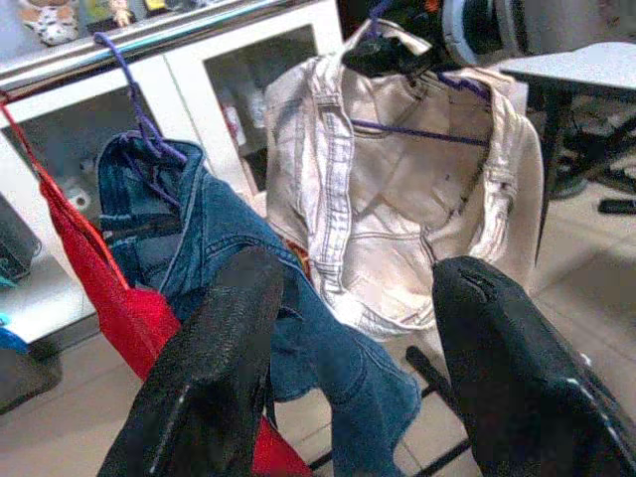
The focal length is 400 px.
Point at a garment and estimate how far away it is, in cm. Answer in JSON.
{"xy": [379, 206], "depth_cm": 52.8}
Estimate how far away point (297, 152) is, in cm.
47.5
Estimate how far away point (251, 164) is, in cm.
91.8
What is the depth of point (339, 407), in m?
0.368
